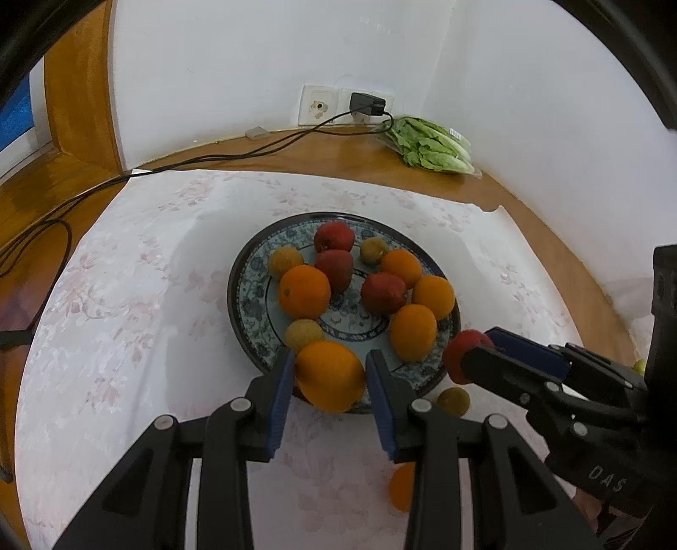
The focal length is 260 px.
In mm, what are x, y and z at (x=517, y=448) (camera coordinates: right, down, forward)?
(56, 47, 49)

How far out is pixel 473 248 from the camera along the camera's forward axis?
283 millimetres

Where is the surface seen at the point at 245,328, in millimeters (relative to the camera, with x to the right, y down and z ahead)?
(-50, 25, 153)

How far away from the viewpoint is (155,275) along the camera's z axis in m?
0.180

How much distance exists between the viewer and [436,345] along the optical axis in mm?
177

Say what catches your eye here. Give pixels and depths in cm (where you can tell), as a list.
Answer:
- white flowered cloth [127, 296]: 16.1 cm
- blue patterned plate [250, 296]: 17.4 cm
- small yellow fruit [454, 401]: 14.3 cm
- orange [330, 375]: 11.3 cm
- black cable [212, 159]

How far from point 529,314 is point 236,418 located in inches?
12.07

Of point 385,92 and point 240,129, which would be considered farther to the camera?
point 385,92

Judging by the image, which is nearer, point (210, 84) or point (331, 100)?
point (210, 84)

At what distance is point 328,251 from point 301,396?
10.2 cm

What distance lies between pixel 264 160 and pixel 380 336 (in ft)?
0.984

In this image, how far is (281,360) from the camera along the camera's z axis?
10.6 cm

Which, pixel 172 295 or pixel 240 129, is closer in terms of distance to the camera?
pixel 172 295

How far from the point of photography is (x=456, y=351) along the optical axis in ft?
0.385

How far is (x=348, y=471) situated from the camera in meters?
0.124

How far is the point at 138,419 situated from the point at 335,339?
5.66 inches

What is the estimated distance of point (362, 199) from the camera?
30.4 cm

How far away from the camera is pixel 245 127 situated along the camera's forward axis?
37.9 cm
